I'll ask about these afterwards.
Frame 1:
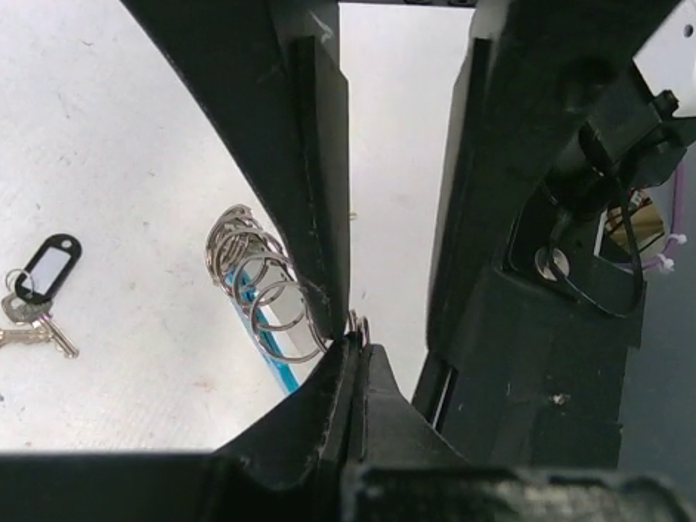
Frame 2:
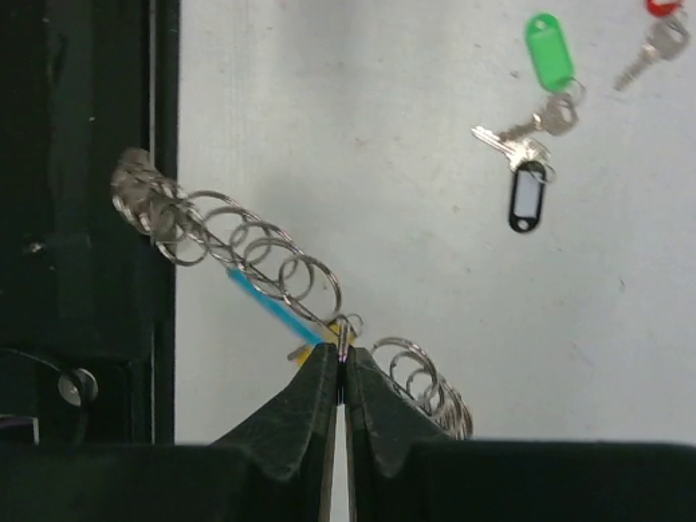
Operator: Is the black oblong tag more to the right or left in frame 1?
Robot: Left
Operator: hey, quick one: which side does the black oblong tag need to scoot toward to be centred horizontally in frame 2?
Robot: Left
